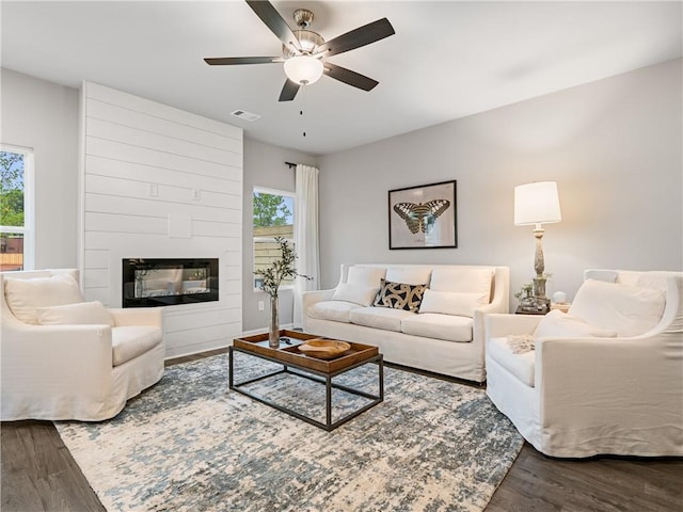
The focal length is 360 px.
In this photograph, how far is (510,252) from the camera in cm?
379

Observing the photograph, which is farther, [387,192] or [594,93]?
[387,192]

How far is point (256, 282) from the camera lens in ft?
16.4

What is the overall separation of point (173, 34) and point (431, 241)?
10.7 ft

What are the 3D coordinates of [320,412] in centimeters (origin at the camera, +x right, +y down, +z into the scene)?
(-14, 105, 244)

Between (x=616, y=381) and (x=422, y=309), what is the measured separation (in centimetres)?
190

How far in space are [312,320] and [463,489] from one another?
111 inches

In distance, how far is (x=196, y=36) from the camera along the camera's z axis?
2594 millimetres

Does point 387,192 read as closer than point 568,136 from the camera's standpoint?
No

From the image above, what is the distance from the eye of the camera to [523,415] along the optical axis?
206 centimetres

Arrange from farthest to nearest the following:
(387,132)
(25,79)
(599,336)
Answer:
(387,132)
(25,79)
(599,336)

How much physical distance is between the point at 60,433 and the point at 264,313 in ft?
9.70

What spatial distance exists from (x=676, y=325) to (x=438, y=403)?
144 centimetres

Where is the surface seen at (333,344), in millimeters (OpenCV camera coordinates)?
(-57, 628, 2586)

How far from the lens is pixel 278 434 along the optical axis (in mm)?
2141

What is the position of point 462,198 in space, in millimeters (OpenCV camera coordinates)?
(1390, -655, 4156)

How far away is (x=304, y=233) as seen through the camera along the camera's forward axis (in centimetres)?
537

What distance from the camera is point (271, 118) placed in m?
4.16

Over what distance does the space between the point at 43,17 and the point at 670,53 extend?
180 inches

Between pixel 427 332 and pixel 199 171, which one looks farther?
pixel 199 171

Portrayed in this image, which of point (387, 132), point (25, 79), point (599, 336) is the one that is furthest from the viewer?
point (387, 132)

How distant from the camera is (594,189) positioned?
3.29m

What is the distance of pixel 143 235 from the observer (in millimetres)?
3656
